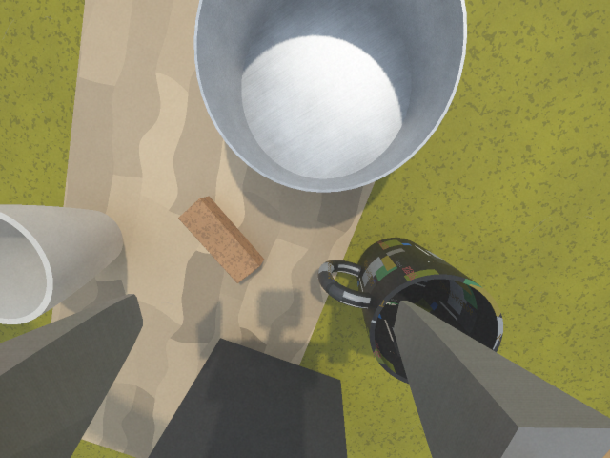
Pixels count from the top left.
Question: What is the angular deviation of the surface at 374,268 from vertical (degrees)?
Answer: about 2°

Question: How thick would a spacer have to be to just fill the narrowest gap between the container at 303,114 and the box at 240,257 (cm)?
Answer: about 6.0 centimetres

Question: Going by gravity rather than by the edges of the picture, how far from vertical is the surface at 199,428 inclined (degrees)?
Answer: about 0°

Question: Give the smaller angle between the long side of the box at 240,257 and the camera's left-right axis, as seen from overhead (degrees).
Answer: about 51°

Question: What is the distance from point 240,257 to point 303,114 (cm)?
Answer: about 12.6 centimetres

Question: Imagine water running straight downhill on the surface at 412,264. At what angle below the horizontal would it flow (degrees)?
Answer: about 89°

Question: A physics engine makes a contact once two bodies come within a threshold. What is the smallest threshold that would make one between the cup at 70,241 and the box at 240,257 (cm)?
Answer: about 6.3 centimetres

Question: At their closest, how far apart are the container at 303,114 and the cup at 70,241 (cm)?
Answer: about 13.4 centimetres

